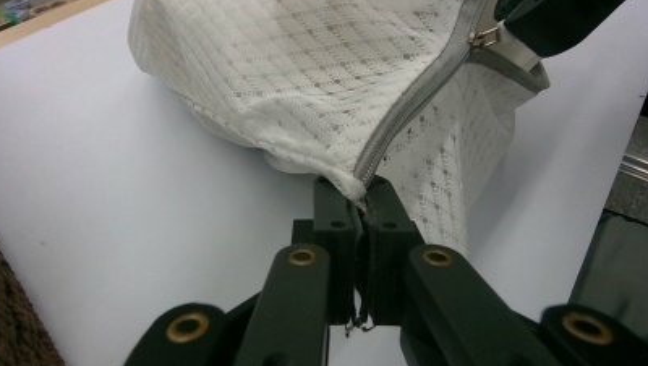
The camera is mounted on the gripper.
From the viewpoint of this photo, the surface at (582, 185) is 233 millimetres away.
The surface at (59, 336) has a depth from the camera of 160 millimetres.
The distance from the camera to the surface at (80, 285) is 176 millimetres.
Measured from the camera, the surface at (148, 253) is 189 millimetres away.
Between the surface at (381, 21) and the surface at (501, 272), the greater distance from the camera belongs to the surface at (501, 272).
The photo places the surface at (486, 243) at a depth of 200 millimetres.
